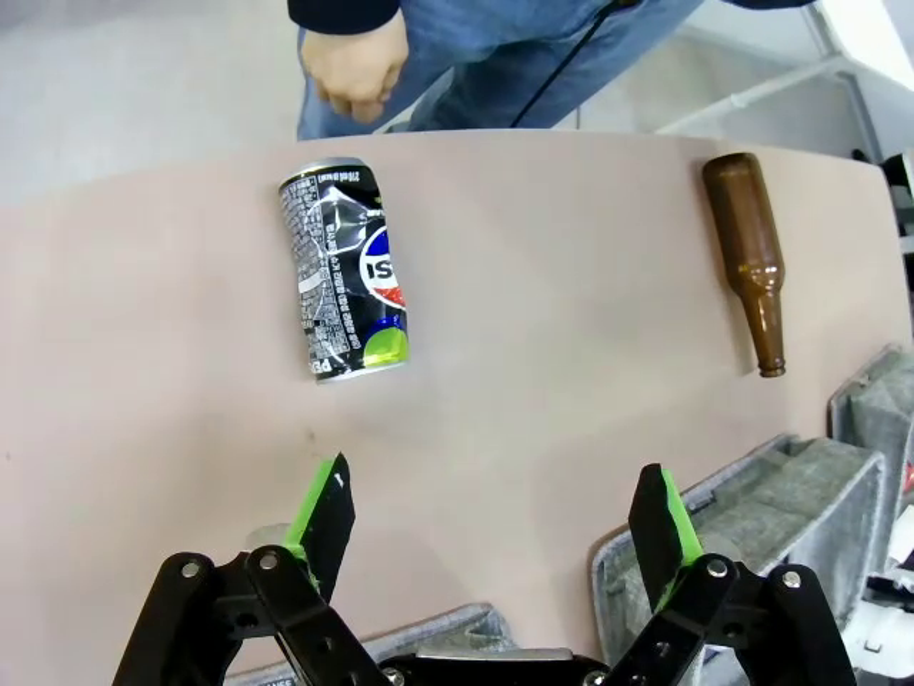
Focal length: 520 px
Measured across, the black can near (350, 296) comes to 0.053 m.
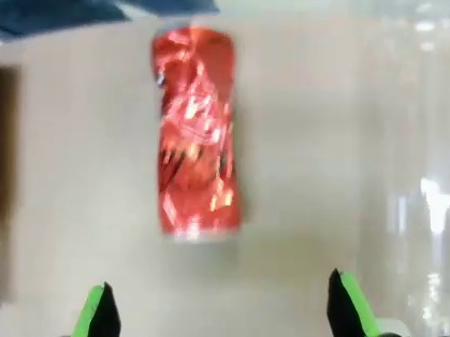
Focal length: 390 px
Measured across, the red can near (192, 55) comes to 0.042 m.
